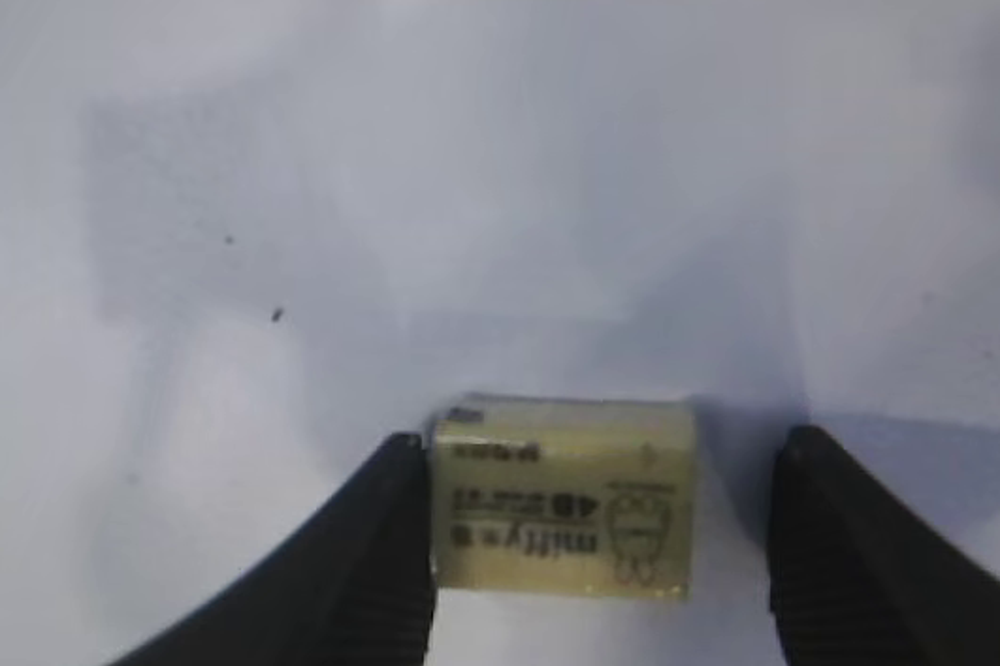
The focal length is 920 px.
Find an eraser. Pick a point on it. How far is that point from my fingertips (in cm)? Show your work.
Where the fingertips would meet: pixel (597, 457), depth ≈ 12.1 cm
Eraser: pixel (560, 522), depth ≈ 11.3 cm
Ahead = object depth - fingertip depth = 11.3 - 12.1 = -0.8 cm
Right of the fingertips ≈ -0.4 cm
Down from the fingertips ≈ 0.6 cm
Distance = sqrt(ahead^2 + right^2 + down^2) = sqrt((-0.8)^2 + (-0.4)^2 + 0.6^2) = 1.1 cm
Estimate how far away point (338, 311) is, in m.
0.12
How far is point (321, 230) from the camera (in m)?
0.12
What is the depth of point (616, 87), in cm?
11.3
